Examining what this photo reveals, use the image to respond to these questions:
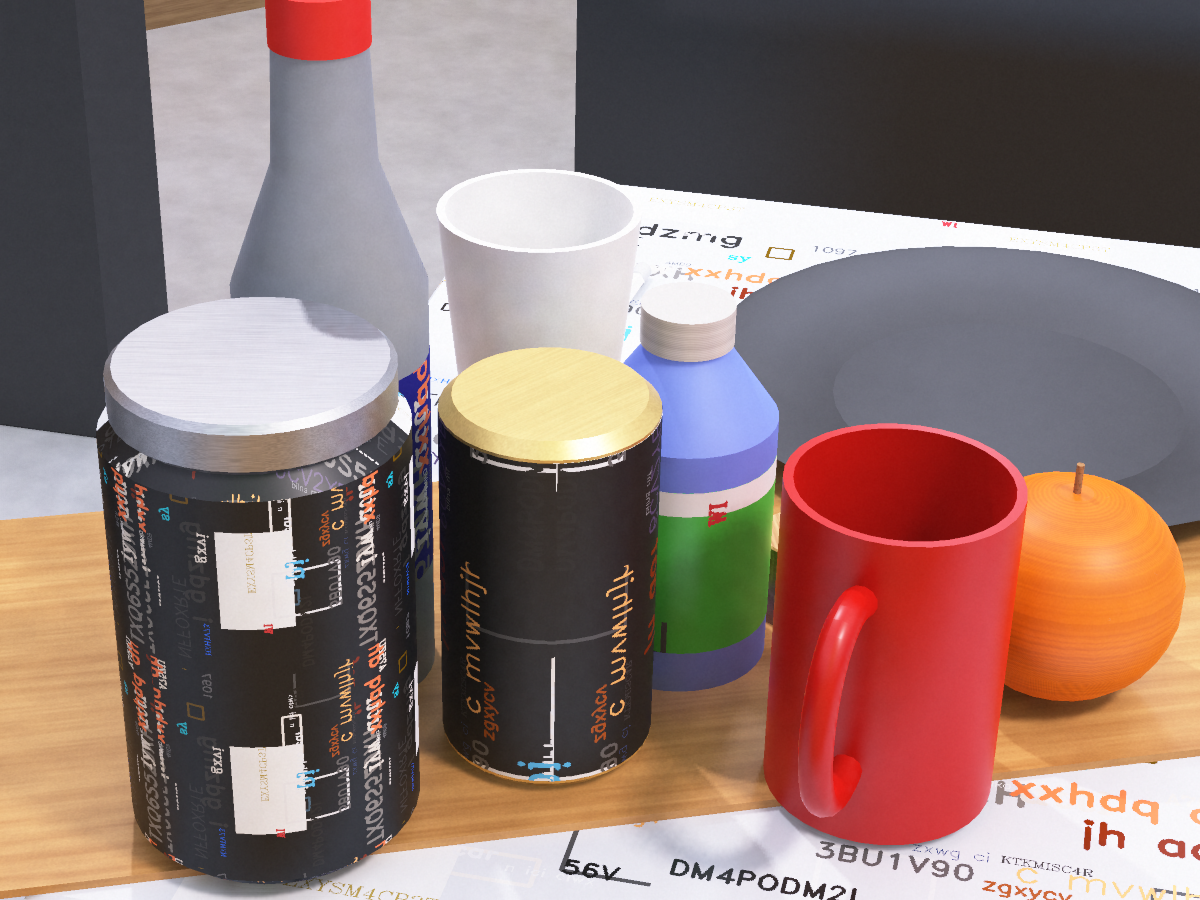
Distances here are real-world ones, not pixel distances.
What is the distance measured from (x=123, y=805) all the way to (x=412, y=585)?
4.81 inches

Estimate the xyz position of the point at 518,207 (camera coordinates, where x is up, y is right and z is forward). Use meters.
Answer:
(0.090, -0.030, 0.877)

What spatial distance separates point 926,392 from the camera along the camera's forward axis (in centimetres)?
94.4

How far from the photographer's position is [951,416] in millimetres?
927

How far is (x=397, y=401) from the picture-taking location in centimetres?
64.3

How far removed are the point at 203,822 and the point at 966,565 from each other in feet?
0.745

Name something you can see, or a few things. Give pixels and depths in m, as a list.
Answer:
- jar (263, 585): 0.624 m
- bottle (707, 488): 0.732 m

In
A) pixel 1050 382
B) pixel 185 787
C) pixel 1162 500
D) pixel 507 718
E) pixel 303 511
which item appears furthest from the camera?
pixel 1050 382

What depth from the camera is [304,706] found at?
25.44 inches

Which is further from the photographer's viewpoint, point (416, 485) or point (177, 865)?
point (416, 485)

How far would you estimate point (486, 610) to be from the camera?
0.693 m

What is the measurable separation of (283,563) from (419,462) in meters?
0.116

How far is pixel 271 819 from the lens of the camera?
0.663 meters

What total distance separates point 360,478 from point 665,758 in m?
0.168

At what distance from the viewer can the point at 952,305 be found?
100.6 centimetres

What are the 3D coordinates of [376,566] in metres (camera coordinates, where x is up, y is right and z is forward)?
(-0.032, -0.061, 0.641)

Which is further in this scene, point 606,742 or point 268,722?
point 606,742

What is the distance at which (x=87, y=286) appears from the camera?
7.407ft
